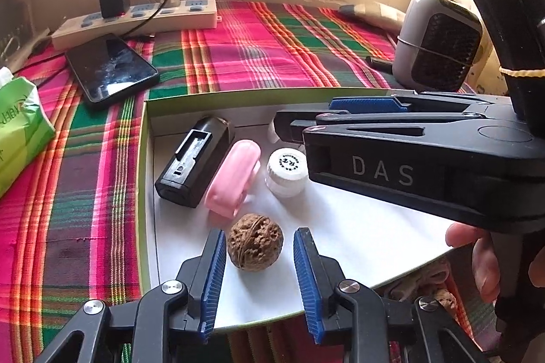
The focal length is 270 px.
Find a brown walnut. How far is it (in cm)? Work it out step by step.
Pixel: (255, 248)
Edge pixels: (233, 264), (275, 222)
Size in pixels = sqrt((275 - 233)^2 + (264 - 222)^2) = 59 px
Physical size: about 3.0 cm
Distance from the camera = focal length * physical size / size in pixels = 270 * 3.0 / 59 = 13.7 cm
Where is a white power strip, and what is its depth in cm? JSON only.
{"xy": [166, 23], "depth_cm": 30.8}
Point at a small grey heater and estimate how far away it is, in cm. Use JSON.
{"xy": [436, 48], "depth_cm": 24.0}
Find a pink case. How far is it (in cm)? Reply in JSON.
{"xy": [234, 177], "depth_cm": 14.8}
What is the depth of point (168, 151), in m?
0.183
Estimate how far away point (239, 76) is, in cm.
25.2
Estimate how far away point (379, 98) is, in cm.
14.6
